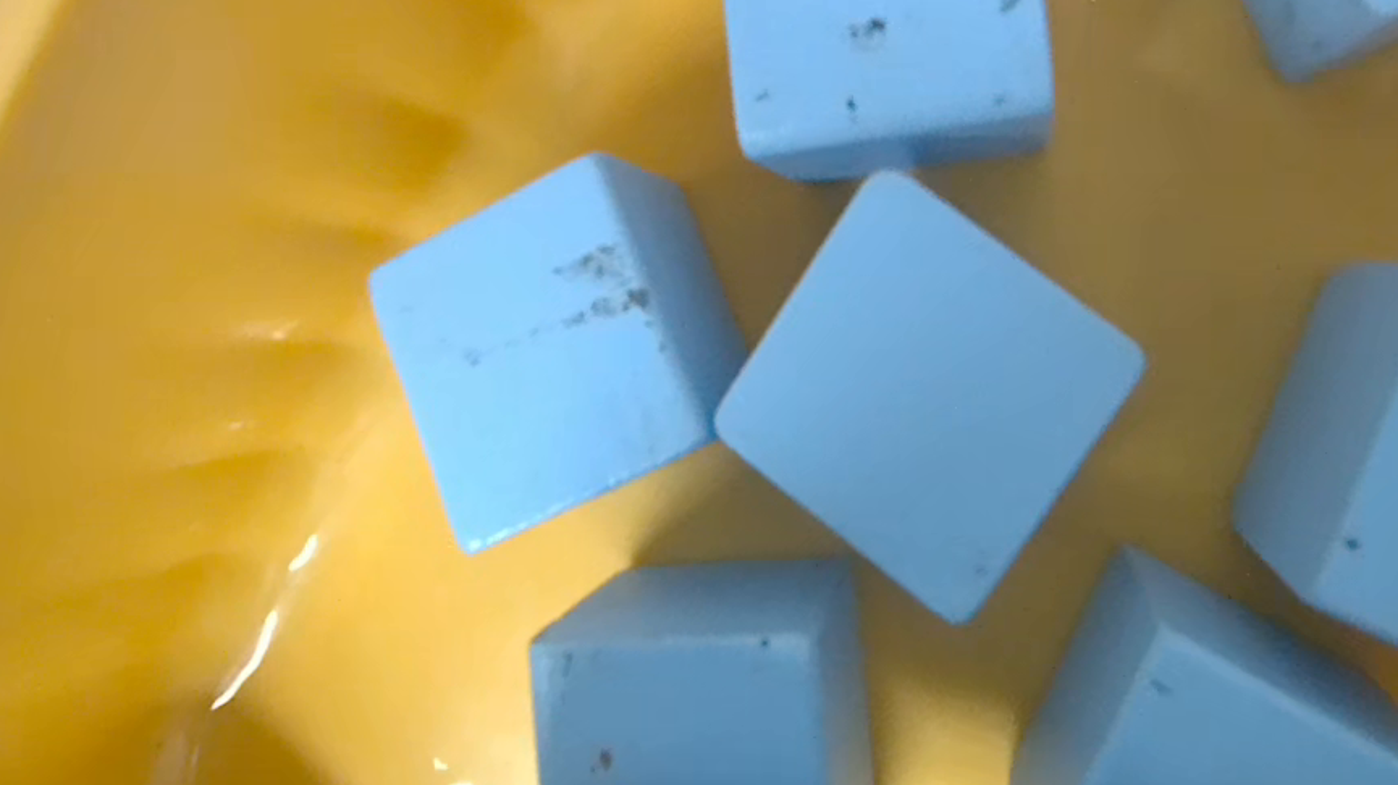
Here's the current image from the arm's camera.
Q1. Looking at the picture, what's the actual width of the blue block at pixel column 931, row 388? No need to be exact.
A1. 3 cm

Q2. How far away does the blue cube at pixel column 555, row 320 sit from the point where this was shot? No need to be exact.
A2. 11 cm

